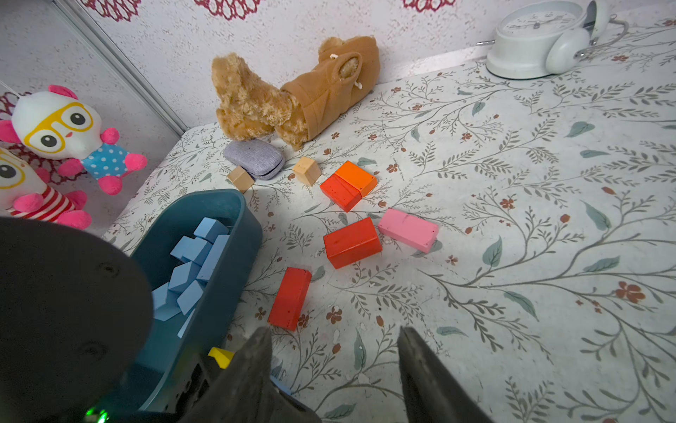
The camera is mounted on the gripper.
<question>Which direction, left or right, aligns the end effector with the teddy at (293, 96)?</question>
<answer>left</answer>
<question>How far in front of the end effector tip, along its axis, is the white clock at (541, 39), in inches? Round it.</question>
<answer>13 inches</answer>
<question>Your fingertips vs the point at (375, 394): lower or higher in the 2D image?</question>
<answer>higher</answer>
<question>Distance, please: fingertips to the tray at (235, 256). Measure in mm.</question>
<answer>218 millimetres</answer>
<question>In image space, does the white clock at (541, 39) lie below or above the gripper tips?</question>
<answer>above</answer>
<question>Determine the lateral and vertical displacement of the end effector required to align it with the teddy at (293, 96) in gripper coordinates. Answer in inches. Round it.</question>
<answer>3 inches left, then 3 inches up</answer>
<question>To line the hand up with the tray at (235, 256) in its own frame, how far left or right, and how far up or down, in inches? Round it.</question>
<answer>5 inches left, then 3 inches down</answer>
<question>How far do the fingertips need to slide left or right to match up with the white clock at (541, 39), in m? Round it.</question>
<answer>0.28 metres right</answer>
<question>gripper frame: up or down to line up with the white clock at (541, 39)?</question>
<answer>up</answer>
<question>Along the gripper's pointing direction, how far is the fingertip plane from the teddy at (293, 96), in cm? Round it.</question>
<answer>35 centimetres</answer>
